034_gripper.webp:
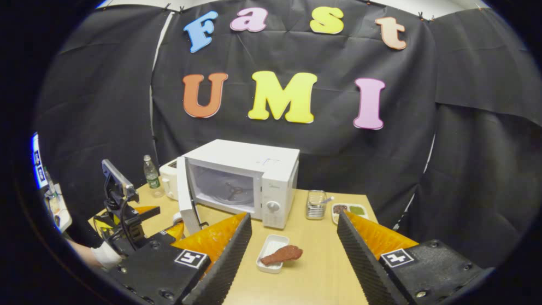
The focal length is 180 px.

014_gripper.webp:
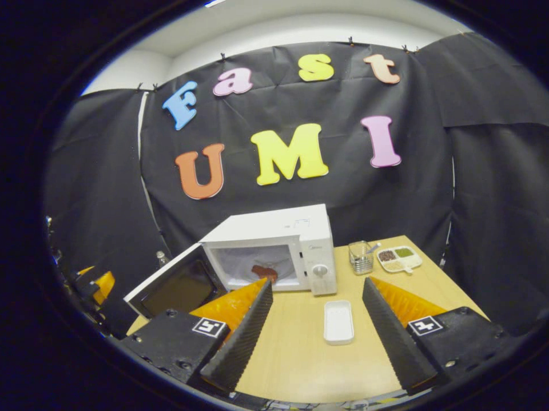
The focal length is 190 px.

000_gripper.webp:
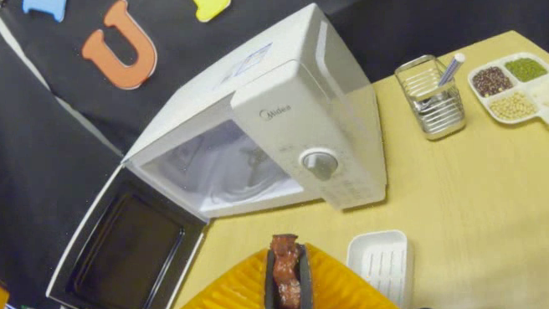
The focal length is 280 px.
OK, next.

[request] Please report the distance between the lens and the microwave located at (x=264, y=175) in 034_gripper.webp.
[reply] 51.3 cm
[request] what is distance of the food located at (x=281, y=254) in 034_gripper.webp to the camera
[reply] 39.5 cm
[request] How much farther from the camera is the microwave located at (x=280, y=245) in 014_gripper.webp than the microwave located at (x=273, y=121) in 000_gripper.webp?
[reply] 22.1 cm
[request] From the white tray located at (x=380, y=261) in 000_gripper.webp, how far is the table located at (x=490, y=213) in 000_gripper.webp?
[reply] 15.3 cm
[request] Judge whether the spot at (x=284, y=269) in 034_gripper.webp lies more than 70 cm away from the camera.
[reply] No
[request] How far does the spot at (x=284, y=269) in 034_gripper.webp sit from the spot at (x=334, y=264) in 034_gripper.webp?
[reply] 15.3 cm
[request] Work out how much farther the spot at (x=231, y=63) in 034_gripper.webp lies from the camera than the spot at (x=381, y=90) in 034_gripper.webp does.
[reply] 14.2 cm
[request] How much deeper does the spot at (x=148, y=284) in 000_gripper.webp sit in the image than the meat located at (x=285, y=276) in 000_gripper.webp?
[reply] 30.4 cm
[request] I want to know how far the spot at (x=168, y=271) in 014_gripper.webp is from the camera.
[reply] 40.1 cm
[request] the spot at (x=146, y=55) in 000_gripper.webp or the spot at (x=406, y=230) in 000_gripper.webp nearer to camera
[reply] The spot at (x=406, y=230) in 000_gripper.webp
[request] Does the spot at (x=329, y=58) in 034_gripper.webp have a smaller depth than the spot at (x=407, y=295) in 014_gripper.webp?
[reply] No
